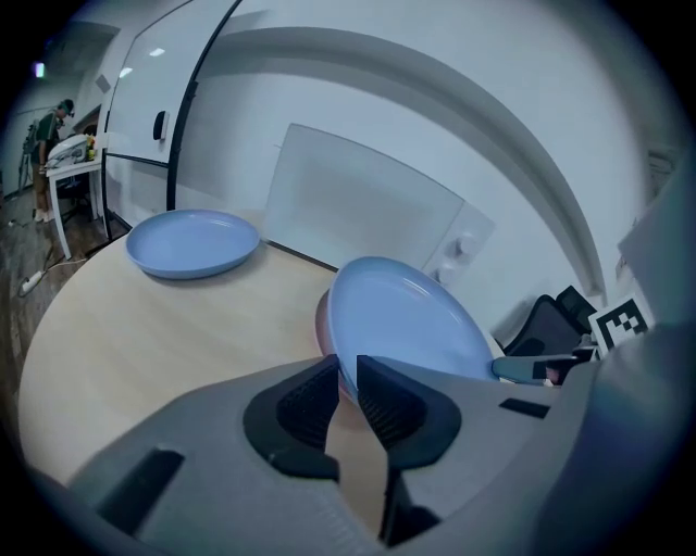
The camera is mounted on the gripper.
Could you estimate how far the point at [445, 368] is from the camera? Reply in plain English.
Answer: It's 16.7 cm away.
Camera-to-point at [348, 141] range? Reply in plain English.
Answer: It's roughly 23.8 cm from the lens.
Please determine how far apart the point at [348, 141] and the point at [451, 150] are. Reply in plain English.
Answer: It comes to 58.6 cm.
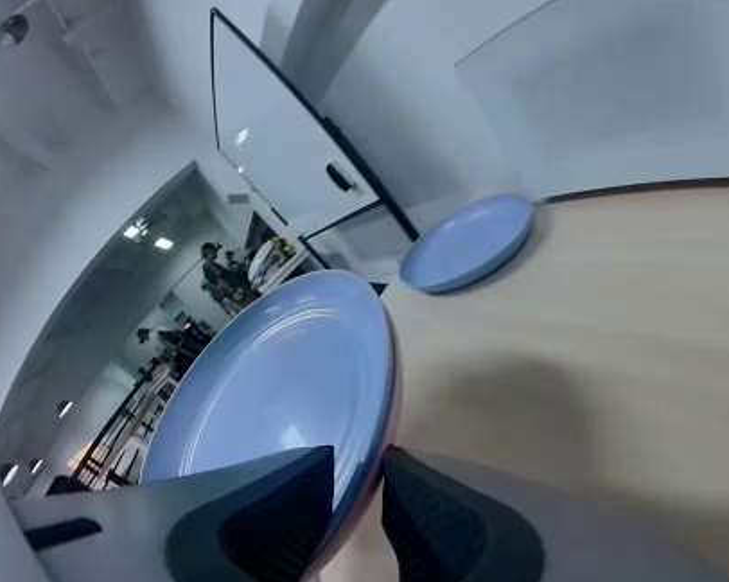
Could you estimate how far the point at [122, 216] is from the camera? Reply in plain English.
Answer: It's 205.2 cm away.
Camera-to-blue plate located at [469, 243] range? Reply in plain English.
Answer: It's roughly 45.5 cm from the lens.
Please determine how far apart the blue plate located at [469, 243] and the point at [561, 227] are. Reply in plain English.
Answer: It comes to 15.5 cm.
